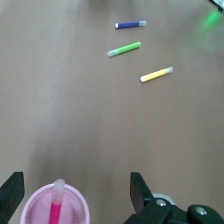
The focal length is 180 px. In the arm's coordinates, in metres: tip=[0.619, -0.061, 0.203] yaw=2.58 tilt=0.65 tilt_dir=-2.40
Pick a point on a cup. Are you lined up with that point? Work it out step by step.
Cup: at (78, 210)
Spot straight below the gripper: (62, 201)
Offset right in the image: about 0.024 m
Offset up in the image: about -0.017 m
Image right, in the arm's axes = (cos(yaw), sin(yaw)) = (cos(2.58), sin(2.58)) = (-0.846, 0.533)
Image up, in the arm's axes = (-sin(yaw), cos(yaw)) = (-0.533, -0.846)
Move = offset right * image right + offset up * image up = 0.024 * (-0.846, 0.533) + (-0.017) * (-0.533, -0.846) = (-0.011, 0.027) m
Goal = tip + move = (0.619, -0.061) + (-0.011, 0.027) = (0.608, -0.034) m
Distance to move = sqrt((-0.011)^2 + 0.027^2) = 0.029 m
Lined up (within 0.02 m)? 0.029 >= 0.02, so no
